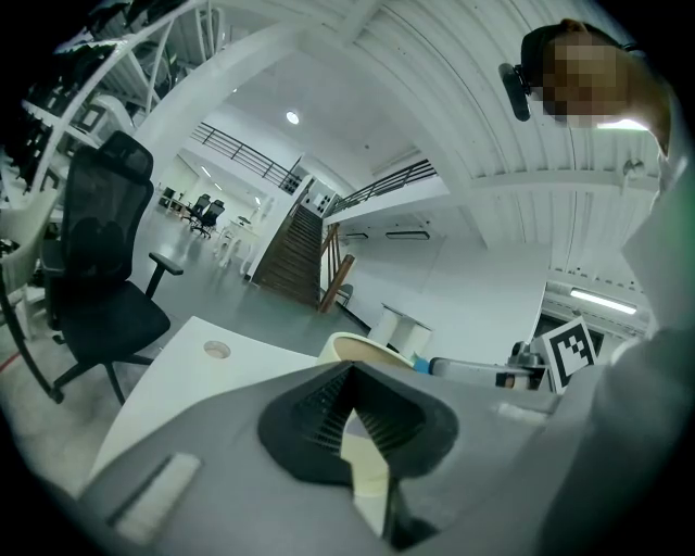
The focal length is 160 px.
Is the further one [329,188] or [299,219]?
[329,188]

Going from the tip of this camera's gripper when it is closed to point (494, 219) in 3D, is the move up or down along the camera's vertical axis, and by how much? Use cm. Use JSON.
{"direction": "up", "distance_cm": 89.6}

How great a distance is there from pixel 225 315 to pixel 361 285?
10.535ft

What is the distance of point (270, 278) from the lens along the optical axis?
8.798ft

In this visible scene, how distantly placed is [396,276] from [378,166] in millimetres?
3900

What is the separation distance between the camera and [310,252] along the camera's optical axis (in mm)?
3923

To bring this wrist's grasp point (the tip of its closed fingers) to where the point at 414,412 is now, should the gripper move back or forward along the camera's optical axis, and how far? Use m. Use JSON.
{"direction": "back", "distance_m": 0.056}

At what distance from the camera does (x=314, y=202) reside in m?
5.60

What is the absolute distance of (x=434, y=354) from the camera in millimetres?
2196

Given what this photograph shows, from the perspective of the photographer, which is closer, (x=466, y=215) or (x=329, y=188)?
(x=466, y=215)

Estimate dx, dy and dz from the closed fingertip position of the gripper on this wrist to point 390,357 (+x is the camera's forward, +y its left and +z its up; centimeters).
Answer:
(14.8, -6.3, -7.8)

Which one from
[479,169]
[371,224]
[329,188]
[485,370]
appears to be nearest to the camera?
[485,370]

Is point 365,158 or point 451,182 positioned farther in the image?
point 365,158

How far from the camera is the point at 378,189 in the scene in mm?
3448

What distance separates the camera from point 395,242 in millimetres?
3806

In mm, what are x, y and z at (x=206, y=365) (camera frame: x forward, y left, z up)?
(220, 255, -153)

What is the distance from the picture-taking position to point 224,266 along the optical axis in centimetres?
235.4

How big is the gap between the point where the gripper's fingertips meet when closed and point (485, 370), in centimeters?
13.1

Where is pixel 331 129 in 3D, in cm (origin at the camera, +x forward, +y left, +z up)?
(390.3, 51.3, 456.7)

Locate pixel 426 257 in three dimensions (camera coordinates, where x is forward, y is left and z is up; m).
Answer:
(3.017, -1.516, 0.444)

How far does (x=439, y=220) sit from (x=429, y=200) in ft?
2.62

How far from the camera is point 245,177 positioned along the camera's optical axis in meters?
3.82

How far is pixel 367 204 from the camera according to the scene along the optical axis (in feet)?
11.16

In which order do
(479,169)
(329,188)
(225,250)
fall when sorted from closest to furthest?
(479,169)
(225,250)
(329,188)

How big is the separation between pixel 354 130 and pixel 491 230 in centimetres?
439.8

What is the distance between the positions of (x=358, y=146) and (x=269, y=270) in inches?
180.68

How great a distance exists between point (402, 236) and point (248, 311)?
115.89 inches
